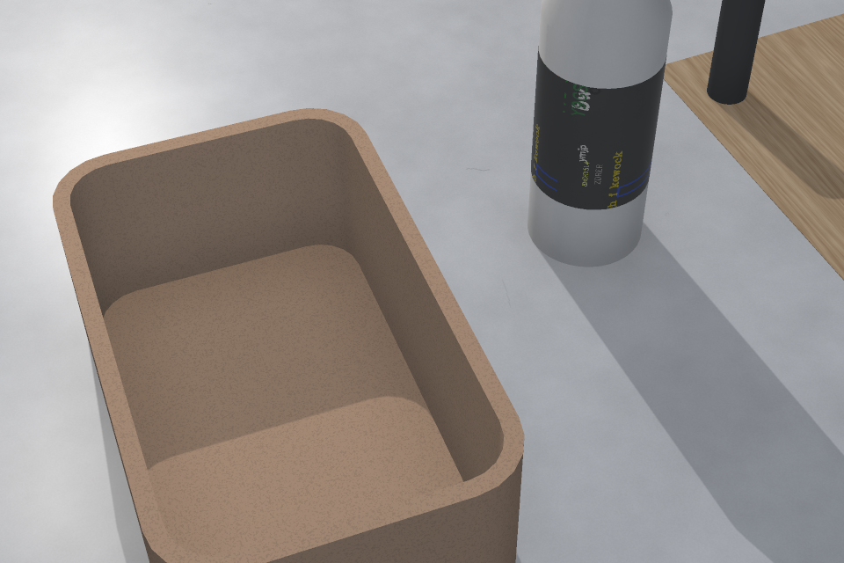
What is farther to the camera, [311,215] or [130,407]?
[311,215]

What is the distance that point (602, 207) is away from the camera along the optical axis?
27.26 inches

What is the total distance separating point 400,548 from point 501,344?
18.2 centimetres

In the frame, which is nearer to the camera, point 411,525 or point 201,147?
point 411,525

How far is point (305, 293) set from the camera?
70.7 centimetres

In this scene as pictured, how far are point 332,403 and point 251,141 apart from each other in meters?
0.13

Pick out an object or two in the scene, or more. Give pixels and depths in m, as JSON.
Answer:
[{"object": "bin", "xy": [286, 354], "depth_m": 0.679}]

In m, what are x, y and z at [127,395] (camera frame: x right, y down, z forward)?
(-0.138, 0.054, 0.662)

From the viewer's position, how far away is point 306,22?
0.87 m

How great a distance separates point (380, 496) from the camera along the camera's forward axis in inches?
24.41

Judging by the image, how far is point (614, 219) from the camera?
70.1cm

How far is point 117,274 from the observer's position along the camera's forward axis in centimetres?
69.5

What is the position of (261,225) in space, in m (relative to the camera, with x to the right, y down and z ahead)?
(-0.081, -0.028, 0.709)

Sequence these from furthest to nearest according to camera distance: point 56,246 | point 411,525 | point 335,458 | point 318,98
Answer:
1. point 318,98
2. point 56,246
3. point 335,458
4. point 411,525

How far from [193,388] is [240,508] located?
0.07m

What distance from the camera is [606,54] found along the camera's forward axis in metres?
0.63

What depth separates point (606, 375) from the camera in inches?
26.44

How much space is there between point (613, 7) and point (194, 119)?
289 mm
